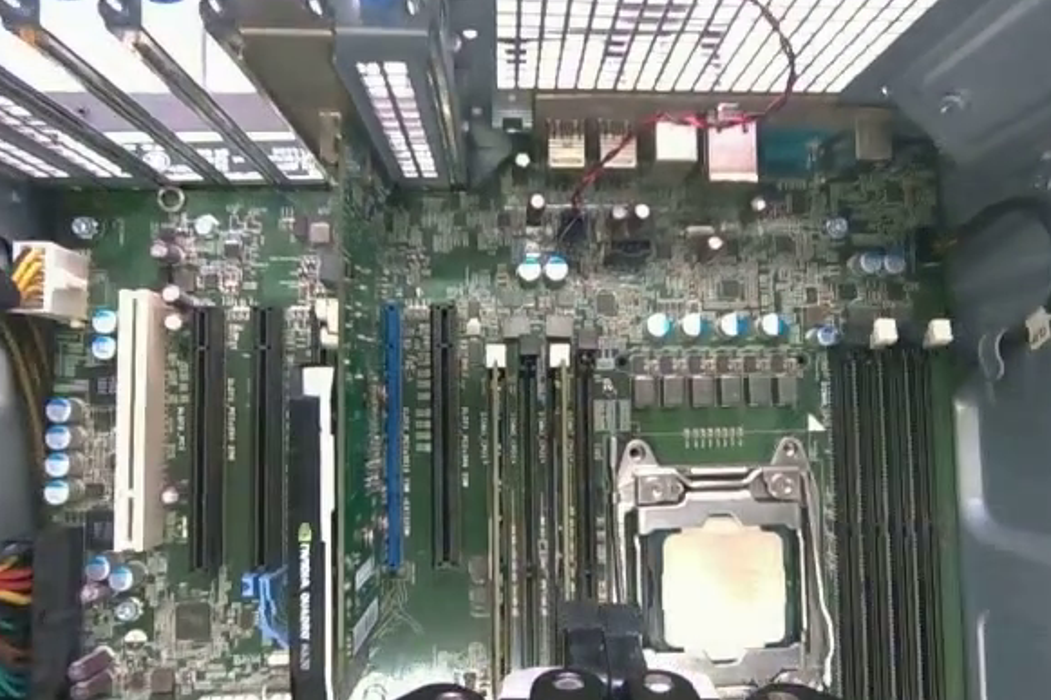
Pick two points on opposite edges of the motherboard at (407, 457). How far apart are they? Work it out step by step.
Physical size ≈ 30.6 cm
Edge pixels: (46, 497), (926, 402)
Size in pixels = √((926 − 46)² + (497 − 402)²) = 885 px
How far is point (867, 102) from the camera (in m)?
0.235
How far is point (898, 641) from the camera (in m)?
0.255
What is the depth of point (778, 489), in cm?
25.3
